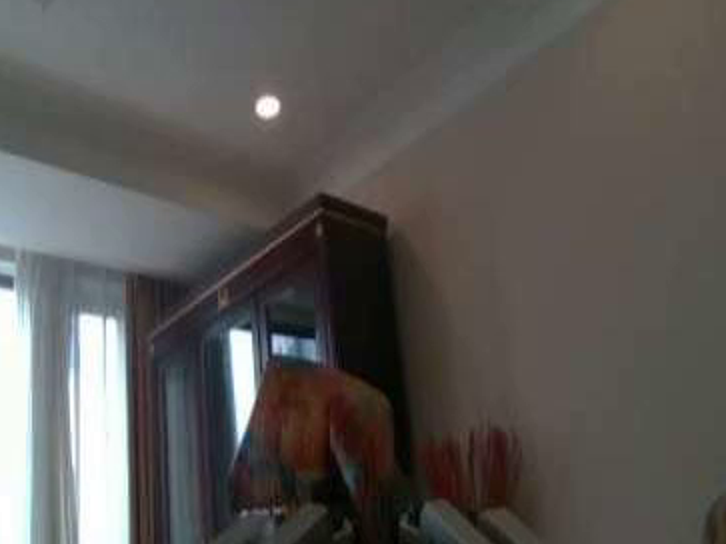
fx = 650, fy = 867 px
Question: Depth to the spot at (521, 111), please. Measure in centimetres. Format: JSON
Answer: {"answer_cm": 267.8}

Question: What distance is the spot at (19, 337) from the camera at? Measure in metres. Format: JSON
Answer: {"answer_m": 3.483}

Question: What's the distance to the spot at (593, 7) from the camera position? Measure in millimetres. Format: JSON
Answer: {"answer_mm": 2512}

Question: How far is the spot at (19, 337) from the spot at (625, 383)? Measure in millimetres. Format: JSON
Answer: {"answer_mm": 3056}

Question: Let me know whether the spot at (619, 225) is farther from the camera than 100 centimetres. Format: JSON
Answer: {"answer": true}

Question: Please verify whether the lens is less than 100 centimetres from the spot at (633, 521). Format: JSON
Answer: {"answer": false}

